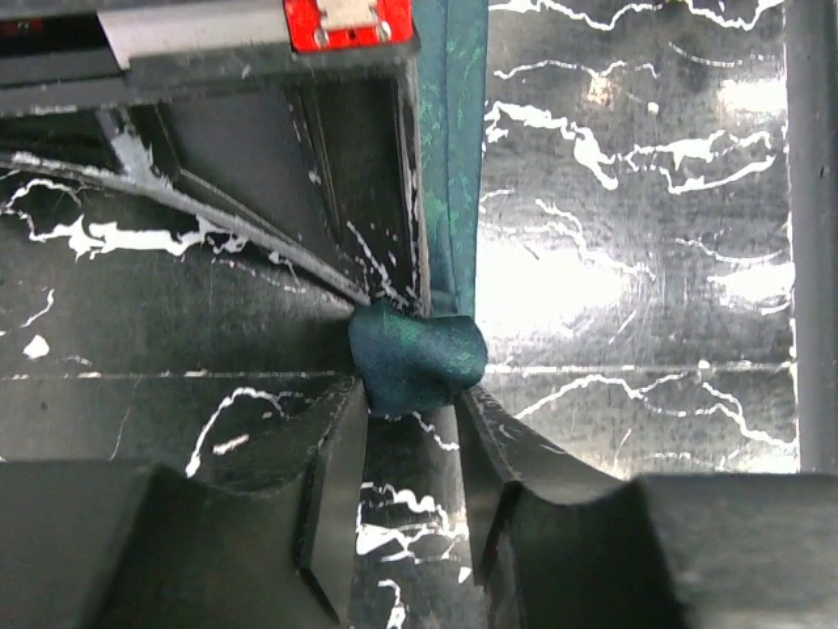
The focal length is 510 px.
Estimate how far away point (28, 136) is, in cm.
10.6
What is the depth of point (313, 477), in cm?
8.2
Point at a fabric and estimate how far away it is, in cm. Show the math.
Position in the image: (414, 363)
Edges: (356, 364), (485, 343)
Size in the image = √((485 − 356)² + (364 − 343)²) = 131 px
Real size ≈ 3.6 cm
Distance from the camera = focal length × real size / size in the image = 510 × 3.6 / 131 = 14.0 cm
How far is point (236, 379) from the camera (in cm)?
16.1
